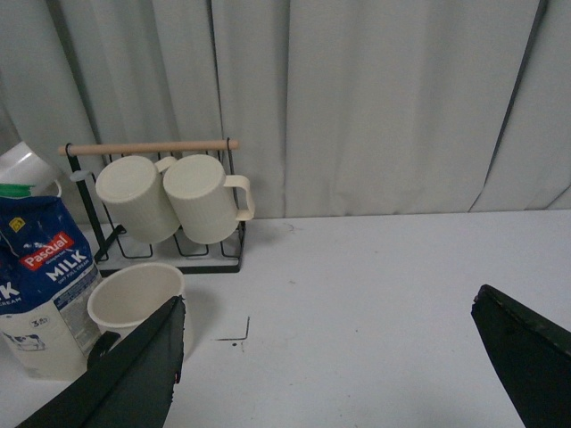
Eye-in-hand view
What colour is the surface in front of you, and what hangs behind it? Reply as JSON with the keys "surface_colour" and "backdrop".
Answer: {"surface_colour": "white", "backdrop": "curtain"}
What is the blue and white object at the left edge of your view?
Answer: A milk carton
Say the depth of the milk at (40, 285). I need it in millimetres. Tell me briefly.
Answer: Maybe 313 mm.
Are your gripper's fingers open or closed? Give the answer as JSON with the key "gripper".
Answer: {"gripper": "open"}
